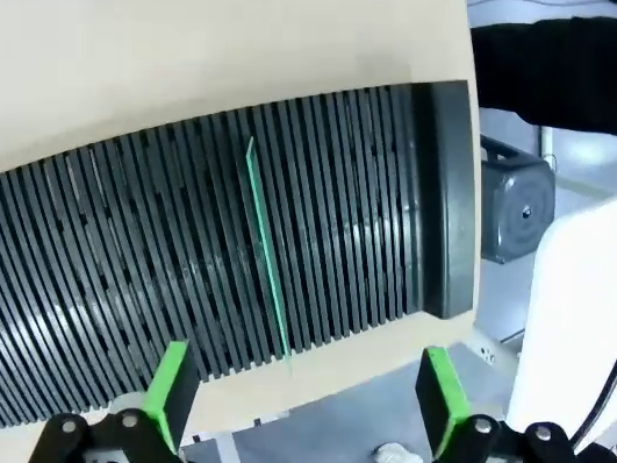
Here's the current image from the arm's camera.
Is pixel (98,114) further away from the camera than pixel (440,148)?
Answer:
no
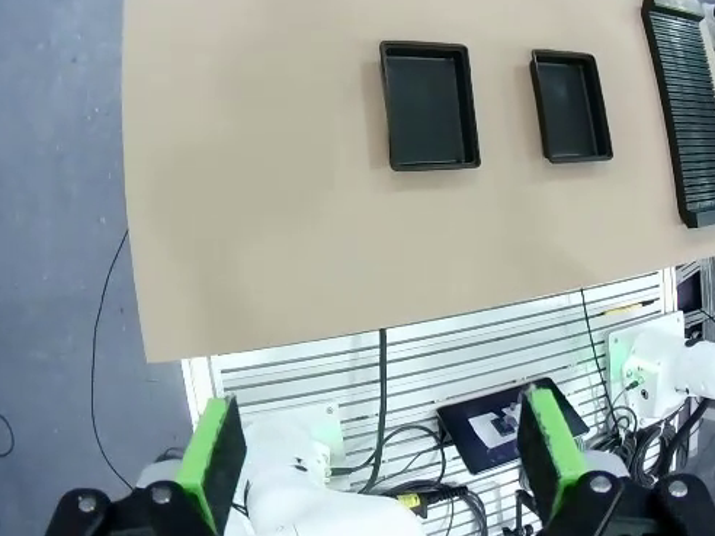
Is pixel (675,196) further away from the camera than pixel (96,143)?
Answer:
no
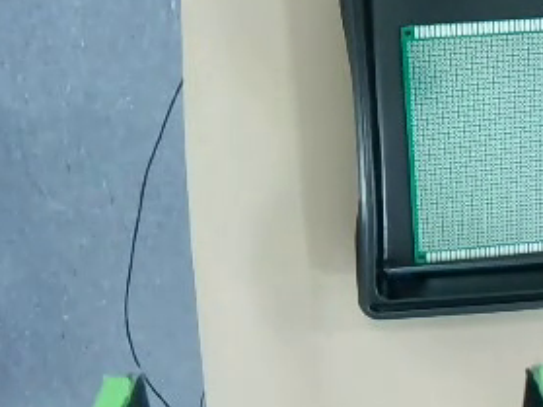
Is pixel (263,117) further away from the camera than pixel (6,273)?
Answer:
no
